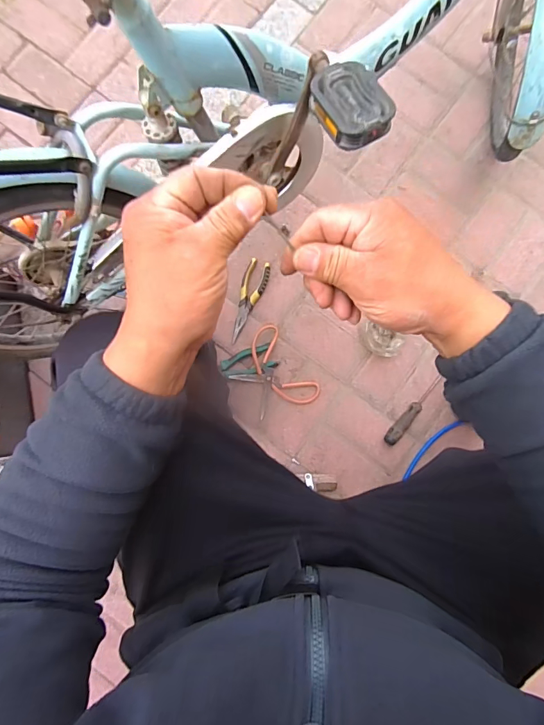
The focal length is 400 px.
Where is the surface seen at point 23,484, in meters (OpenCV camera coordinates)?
(-0.169, 0.084, 0.268)

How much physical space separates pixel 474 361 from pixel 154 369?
0.707 feet

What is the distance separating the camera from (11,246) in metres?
0.78

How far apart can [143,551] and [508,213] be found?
1.02 metres

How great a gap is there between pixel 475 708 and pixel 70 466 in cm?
28.1

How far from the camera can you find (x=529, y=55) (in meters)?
0.62

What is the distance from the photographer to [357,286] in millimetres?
269

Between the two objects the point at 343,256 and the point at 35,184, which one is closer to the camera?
the point at 343,256

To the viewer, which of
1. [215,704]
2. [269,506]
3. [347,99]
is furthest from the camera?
[347,99]

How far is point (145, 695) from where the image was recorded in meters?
0.21

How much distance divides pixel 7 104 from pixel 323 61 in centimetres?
35.8

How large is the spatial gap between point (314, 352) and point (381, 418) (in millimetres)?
208

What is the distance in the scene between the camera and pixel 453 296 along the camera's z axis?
0.26 m

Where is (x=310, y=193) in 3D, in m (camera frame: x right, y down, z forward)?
(0.089, -0.386, 0.927)

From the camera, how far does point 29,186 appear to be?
504mm

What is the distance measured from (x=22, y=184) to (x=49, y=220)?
0.18 meters

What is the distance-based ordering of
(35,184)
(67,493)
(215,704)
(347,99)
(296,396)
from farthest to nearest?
(296,396)
(35,184)
(347,99)
(67,493)
(215,704)

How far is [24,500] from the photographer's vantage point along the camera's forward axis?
0.870 feet

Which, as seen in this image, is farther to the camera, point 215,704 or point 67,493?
point 67,493

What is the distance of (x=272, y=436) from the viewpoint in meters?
0.87

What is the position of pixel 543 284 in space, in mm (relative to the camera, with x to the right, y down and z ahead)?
(623, -177, 922)

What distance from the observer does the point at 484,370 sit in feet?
0.88

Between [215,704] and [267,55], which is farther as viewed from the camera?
[267,55]
